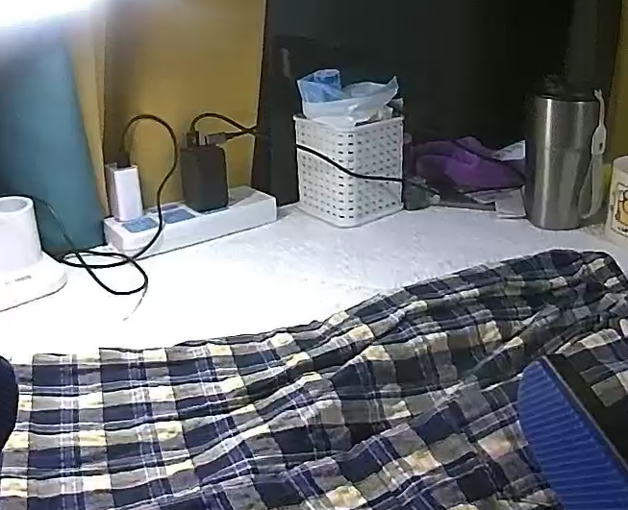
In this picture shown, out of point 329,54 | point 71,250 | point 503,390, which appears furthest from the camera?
point 329,54

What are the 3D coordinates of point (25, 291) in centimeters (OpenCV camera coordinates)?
(-25.4, 3.7, 47.9)

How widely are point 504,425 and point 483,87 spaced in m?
0.676

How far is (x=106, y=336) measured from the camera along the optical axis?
44.0cm

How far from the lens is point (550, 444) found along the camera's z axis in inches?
3.71

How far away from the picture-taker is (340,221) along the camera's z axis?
2.108ft

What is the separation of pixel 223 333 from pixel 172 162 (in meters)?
0.244

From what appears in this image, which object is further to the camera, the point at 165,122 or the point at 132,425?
the point at 165,122

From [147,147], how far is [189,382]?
1.019 feet

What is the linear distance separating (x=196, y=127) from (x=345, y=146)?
0.161 metres

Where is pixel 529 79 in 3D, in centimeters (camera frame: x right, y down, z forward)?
(35.8, -28.0, 89.3)

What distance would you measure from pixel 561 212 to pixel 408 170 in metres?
0.193

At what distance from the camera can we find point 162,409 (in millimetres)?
360

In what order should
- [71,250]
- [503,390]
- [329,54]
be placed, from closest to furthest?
[503,390] → [71,250] → [329,54]

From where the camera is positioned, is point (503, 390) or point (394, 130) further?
point (394, 130)

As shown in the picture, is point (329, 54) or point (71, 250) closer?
point (71, 250)

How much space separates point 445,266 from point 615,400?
0.271 meters

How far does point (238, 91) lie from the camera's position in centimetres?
61.9

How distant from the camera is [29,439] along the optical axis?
0.315 m

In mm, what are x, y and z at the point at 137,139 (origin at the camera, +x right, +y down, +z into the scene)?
(-187, -120, 594)

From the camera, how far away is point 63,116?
48.1 cm

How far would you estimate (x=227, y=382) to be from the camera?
1.266 feet

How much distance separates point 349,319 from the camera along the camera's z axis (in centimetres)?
42.9
